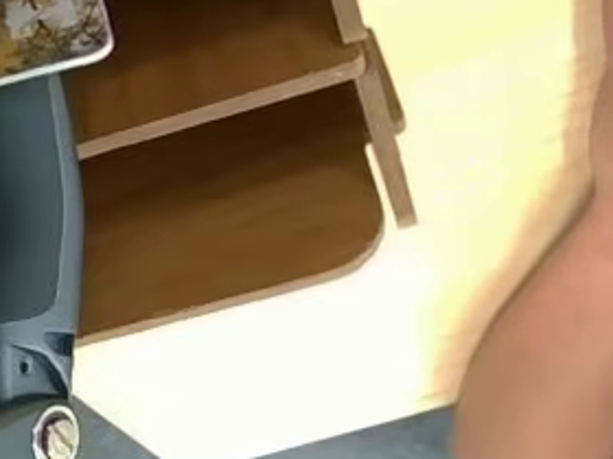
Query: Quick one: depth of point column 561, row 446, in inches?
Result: From the lens, point column 561, row 446 is about 17.7in away.
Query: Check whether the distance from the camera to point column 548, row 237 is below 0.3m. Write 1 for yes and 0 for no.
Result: 0
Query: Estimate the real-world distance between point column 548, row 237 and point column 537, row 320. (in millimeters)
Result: The vector from point column 548, row 237 to point column 537, row 320 has a length of 36mm.
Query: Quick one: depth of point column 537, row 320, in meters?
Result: Point column 537, row 320 sits 0.428m from the camera.
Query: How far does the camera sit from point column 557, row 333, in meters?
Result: Looking through the camera, point column 557, row 333 is about 0.423m away.
